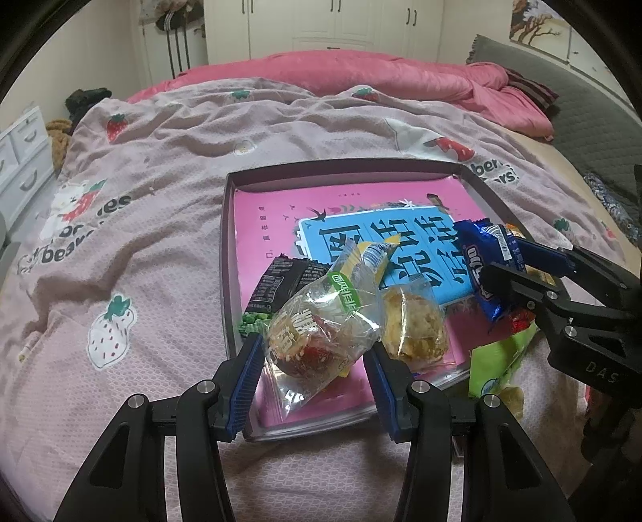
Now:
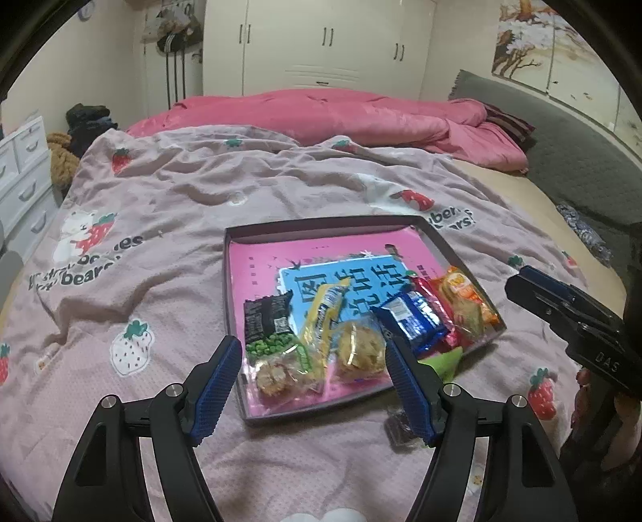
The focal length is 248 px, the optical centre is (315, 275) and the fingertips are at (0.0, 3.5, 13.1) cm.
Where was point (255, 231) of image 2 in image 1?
[266, 176]
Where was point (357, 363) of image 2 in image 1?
[410, 350]
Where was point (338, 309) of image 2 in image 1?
[383, 272]
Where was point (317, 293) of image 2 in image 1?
[352, 251]
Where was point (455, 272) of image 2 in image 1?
[511, 229]
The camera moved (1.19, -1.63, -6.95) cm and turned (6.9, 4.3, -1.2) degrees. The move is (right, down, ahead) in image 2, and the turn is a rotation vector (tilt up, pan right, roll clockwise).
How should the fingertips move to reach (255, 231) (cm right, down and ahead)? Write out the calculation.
Match in image 1: (266, 176)
Lens distortion: too large to triangulate
Depth ~ 30.9 cm
Right of the camera ~ -7.8 cm
Down from the camera ~ -5.5 cm
Offset = (right, down, depth) - fingertips = (-7.8, -5.5, 30.9) - (0.0, 3.5, 13.1) = (-7.8, -9.0, 17.8) cm
Would the fingertips close on that exact spot? no
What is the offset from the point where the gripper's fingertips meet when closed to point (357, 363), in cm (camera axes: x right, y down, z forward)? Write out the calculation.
Match in image 1: (410, 350)
Lens distortion: too large to triangulate
Depth ~ 19.4 cm
Right of the camera ~ 3.5 cm
Down from the camera ~ 7.3 cm
Offset = (right, down, depth) - fingertips = (3.5, 7.3, 19.4) - (0.0, 3.5, 13.1) = (3.5, 3.8, 6.3) cm
Would the fingertips close on that exact spot? no
